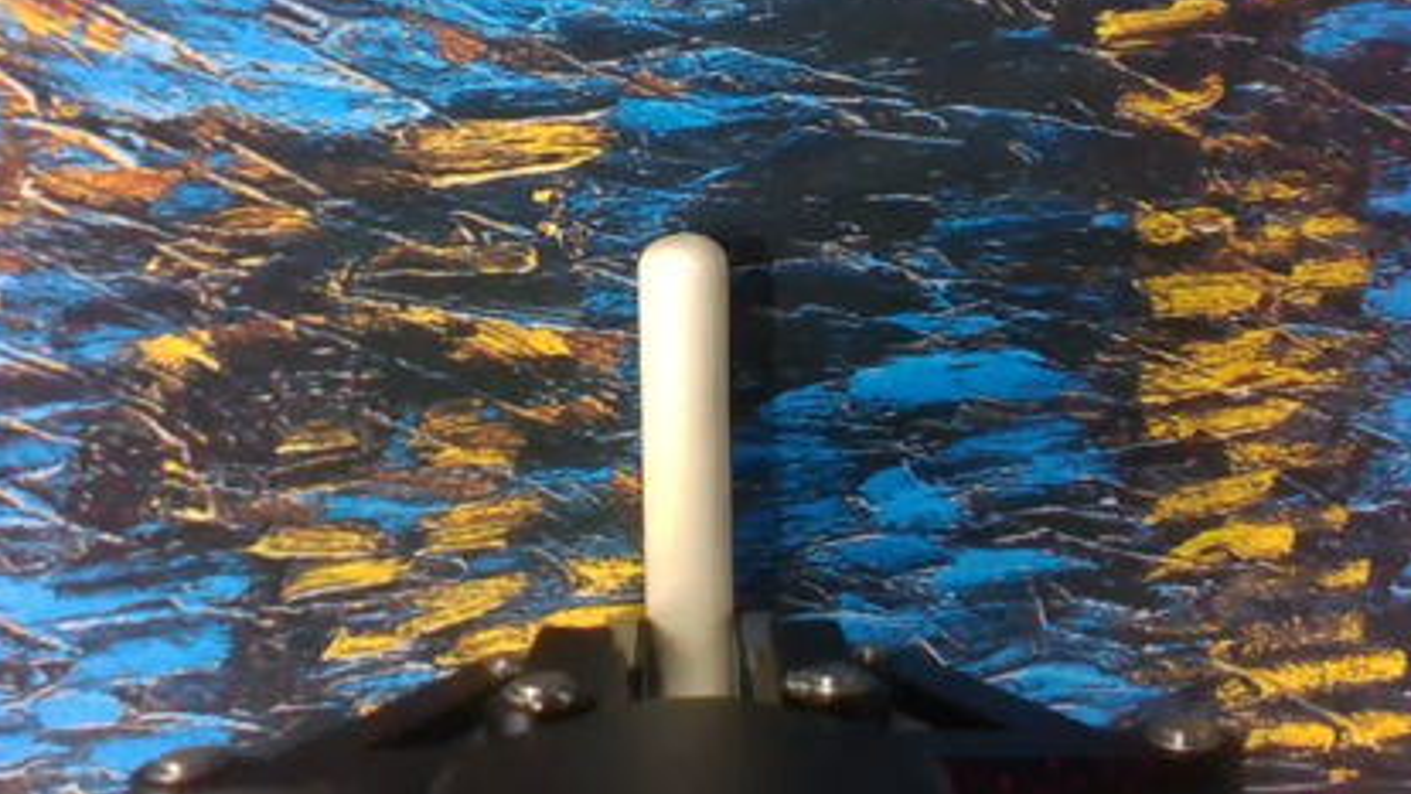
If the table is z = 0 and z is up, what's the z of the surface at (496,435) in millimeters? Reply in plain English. It's 0 mm up.
